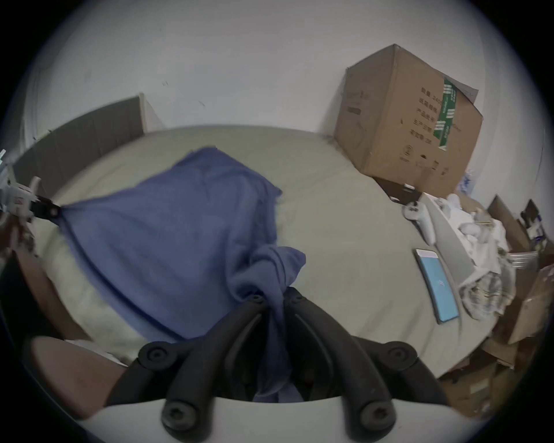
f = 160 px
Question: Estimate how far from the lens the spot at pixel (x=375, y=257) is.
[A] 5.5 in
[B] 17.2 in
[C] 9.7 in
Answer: [C] 9.7 in

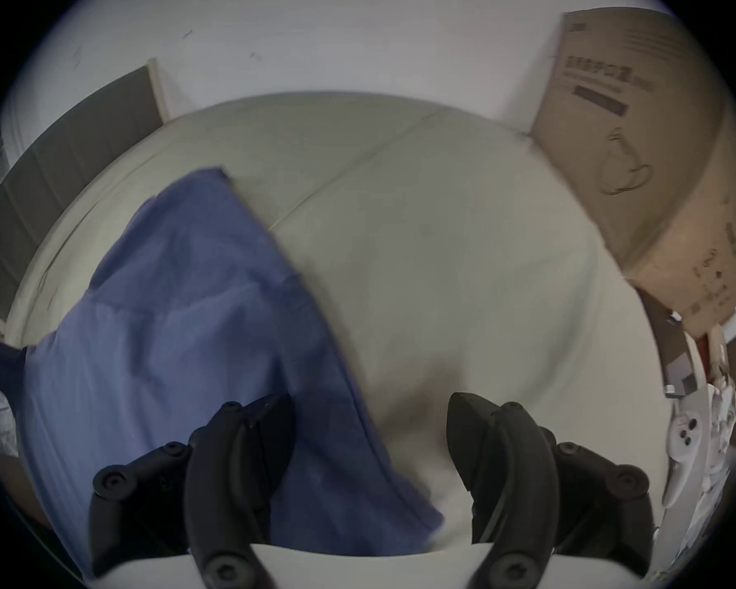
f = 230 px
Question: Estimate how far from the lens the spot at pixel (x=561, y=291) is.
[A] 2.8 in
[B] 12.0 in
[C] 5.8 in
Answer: [C] 5.8 in

